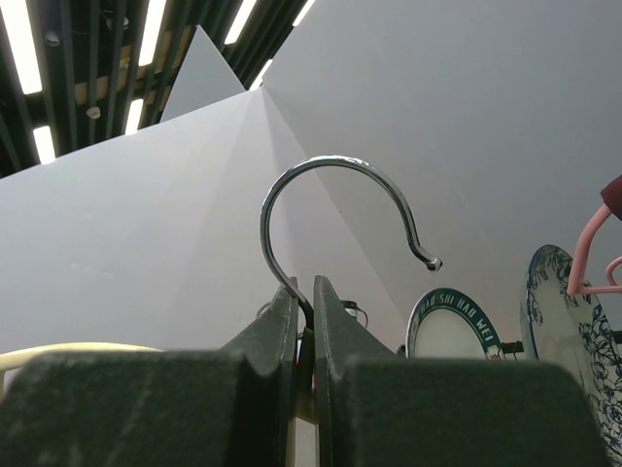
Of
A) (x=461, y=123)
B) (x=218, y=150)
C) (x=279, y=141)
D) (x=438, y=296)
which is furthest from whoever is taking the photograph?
(x=279, y=141)

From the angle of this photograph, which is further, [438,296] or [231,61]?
[231,61]

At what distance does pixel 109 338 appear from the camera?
804mm

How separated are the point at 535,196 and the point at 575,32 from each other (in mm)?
277

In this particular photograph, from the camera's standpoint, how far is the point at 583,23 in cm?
56.0

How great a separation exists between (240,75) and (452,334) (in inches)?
155.78

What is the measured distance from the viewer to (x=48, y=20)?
6.644 feet

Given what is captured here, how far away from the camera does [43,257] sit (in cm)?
78.5

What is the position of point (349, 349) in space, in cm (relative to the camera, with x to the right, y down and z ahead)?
(0.8, 2.3, 8.0)

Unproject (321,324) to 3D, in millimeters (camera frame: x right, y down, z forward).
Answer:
(2, 22, 97)

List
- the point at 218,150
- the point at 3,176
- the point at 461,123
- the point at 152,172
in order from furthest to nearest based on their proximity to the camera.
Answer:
the point at 3,176 → the point at 218,150 → the point at 152,172 → the point at 461,123

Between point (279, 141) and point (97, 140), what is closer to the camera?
point (279, 141)

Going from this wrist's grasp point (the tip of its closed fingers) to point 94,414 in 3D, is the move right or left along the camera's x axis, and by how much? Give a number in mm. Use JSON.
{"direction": "left", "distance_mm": 16}

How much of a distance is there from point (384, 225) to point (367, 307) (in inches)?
9.98

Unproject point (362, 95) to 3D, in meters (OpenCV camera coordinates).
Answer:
(0.120, -0.335, 0.901)

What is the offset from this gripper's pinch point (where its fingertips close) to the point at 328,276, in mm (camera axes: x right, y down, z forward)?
(51, 91, 931)

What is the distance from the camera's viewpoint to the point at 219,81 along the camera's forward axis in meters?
1.229

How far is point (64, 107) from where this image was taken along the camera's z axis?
2.760 meters

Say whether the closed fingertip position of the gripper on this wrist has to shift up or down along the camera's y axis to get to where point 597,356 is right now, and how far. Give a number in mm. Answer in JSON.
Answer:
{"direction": "down", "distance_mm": 118}

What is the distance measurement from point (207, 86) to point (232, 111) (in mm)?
300

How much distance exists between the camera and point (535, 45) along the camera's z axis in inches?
24.08

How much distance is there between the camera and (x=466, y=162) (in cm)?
79.1

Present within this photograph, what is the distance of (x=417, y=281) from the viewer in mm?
1058

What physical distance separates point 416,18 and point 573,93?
315 millimetres

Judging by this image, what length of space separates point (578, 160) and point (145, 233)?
88.5 centimetres

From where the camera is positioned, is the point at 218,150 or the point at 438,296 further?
the point at 218,150

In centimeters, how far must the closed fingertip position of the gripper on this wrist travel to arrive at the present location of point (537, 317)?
32.7
